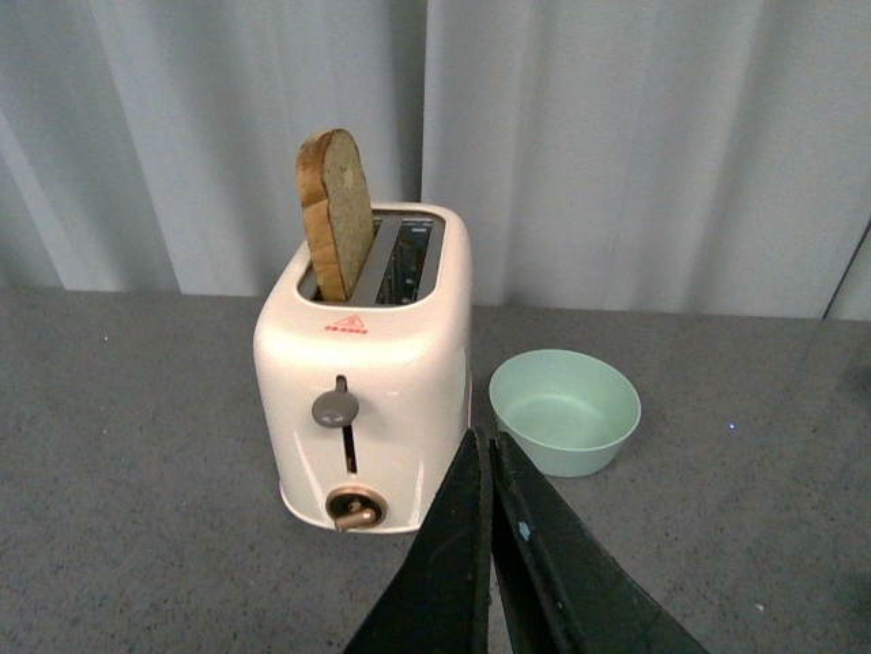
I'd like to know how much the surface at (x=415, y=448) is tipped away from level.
About 89 degrees
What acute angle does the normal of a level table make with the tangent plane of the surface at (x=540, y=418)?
About 85 degrees
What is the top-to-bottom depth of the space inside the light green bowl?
About 4 centimetres
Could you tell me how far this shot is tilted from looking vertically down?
About 58 degrees
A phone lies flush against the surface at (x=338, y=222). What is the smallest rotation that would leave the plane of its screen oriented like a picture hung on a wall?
About 6 degrees
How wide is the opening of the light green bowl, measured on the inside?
About 12 centimetres
